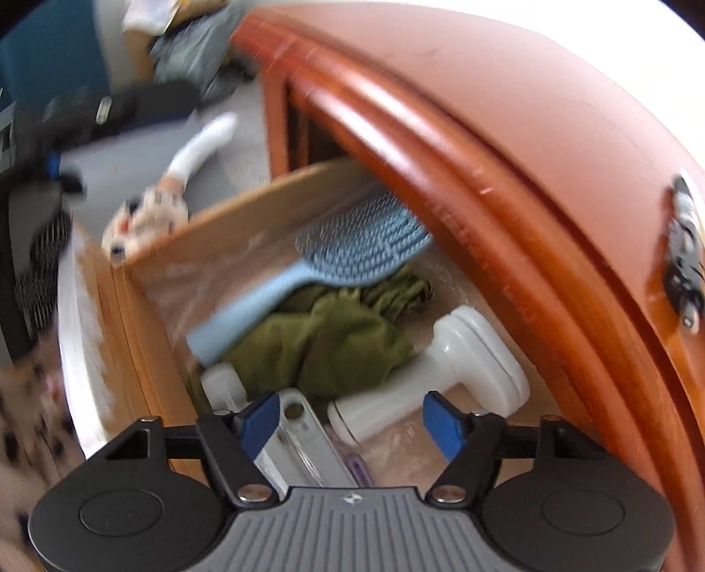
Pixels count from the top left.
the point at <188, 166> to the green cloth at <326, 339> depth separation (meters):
0.406
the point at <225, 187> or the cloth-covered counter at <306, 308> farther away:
not found
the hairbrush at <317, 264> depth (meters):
0.240
